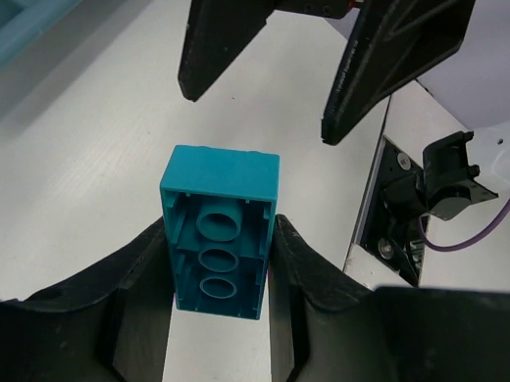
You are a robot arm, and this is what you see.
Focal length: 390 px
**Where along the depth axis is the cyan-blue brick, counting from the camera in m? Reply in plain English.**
Along the camera's viewing axis, the cyan-blue brick is 0.117 m out.

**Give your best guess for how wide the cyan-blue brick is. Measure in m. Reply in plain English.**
The width across the cyan-blue brick works out to 0.031 m.

